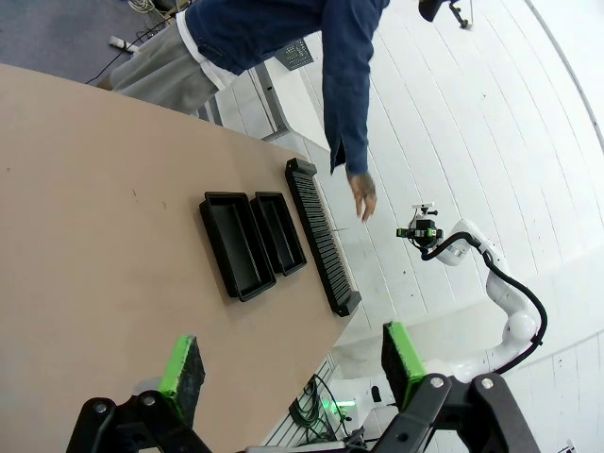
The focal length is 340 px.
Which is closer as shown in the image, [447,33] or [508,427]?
[508,427]

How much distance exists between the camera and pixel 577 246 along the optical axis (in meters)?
1.60

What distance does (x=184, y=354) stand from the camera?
0.389ft

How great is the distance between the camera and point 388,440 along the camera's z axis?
0.233 feet

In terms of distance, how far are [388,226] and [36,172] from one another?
1.98 m

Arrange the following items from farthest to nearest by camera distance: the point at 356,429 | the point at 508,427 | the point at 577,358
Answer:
the point at 577,358
the point at 356,429
the point at 508,427

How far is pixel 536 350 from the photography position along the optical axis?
65.77 inches

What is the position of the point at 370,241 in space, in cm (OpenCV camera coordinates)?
(43.7, 6.5, 213.2)

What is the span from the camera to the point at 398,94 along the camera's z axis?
2.02 meters

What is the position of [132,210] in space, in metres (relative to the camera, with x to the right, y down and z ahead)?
(-0.226, -0.027, 0.418)

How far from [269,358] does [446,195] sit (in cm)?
170.8

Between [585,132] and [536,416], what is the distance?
74.24 inches

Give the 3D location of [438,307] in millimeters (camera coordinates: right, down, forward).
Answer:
(856, 478, 1985)

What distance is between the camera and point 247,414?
1.561ft

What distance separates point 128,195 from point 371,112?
1944 mm

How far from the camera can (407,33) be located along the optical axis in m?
1.95

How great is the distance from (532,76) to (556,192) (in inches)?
29.84

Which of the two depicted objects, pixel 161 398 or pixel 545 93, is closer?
pixel 161 398

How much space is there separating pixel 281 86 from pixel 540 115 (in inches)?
63.77

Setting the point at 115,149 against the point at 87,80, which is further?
the point at 87,80

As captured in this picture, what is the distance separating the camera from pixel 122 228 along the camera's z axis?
0.39 metres

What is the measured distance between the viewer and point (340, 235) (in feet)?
7.22

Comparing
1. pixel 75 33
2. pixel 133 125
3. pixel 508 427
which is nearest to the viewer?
pixel 508 427
